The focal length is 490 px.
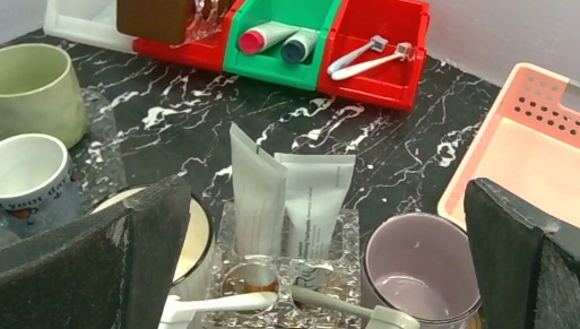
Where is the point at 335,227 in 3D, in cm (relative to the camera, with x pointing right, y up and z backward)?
(3.4, -4.6, -36.0)

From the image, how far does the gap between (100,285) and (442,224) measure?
0.994 feet

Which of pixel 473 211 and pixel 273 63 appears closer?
pixel 473 211

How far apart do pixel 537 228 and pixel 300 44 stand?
20.57 inches

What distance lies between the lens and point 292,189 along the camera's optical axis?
317mm

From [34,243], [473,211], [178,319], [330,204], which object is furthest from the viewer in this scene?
[330,204]

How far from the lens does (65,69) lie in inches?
21.03

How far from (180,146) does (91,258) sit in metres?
0.477

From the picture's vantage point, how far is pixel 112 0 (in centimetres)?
76.4

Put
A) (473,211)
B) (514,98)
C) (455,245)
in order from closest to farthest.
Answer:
(473,211) → (455,245) → (514,98)

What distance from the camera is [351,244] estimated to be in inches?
13.96

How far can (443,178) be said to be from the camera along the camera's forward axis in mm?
545

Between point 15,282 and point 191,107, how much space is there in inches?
21.53

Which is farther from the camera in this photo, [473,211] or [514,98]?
[514,98]

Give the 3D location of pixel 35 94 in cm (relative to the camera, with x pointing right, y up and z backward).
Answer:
(-23.4, 6.6, -48.1)

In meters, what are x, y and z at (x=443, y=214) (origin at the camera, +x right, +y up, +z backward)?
(0.129, -0.041, -0.399)

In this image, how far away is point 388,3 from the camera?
0.670 meters

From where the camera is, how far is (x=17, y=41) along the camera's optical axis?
0.691 m

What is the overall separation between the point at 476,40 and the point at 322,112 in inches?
10.18

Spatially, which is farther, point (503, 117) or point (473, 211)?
point (503, 117)

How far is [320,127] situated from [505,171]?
0.744 ft

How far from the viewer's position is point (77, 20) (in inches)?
25.63

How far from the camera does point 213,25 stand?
0.675 m
